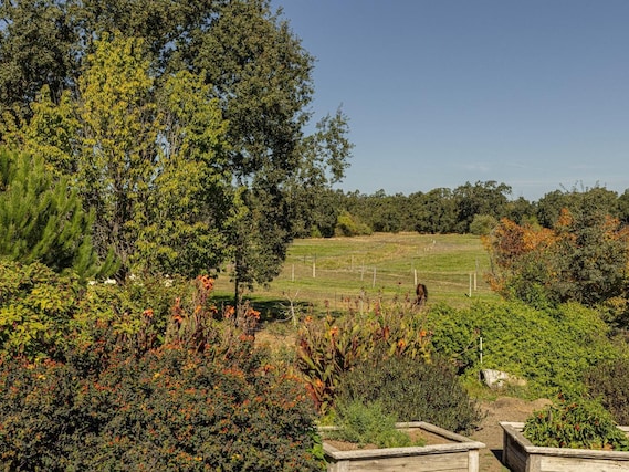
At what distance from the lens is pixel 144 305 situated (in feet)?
33.9

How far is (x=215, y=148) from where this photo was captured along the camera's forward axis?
16.9m

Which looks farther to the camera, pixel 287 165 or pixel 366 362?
pixel 287 165

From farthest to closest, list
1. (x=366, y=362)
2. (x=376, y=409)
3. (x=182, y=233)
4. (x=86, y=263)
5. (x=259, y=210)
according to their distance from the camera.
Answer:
1. (x=259, y=210)
2. (x=182, y=233)
3. (x=86, y=263)
4. (x=366, y=362)
5. (x=376, y=409)

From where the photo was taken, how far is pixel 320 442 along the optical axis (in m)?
6.06

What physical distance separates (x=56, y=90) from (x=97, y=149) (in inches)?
327

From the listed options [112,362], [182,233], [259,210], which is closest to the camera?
[112,362]

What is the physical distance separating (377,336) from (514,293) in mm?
7412

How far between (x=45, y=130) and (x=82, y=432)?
12.1 m

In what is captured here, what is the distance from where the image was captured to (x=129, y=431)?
16.9 ft

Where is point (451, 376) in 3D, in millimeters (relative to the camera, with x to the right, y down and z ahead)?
(1929, 1975, 8301)

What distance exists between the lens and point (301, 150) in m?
22.4

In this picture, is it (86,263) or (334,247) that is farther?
(334,247)

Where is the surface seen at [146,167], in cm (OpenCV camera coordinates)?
(-429, -175, 1513)

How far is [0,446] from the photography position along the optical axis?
459 centimetres

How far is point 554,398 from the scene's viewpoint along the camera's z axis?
34.7ft

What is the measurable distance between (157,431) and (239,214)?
44.2 ft

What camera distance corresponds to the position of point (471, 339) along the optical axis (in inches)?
448

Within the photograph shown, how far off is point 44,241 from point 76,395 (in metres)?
6.29

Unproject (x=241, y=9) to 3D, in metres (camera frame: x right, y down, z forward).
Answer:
(-2.77, -8.60, 22.48)

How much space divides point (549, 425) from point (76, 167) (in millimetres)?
13228

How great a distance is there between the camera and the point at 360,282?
1817 inches

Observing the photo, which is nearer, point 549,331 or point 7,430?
point 7,430
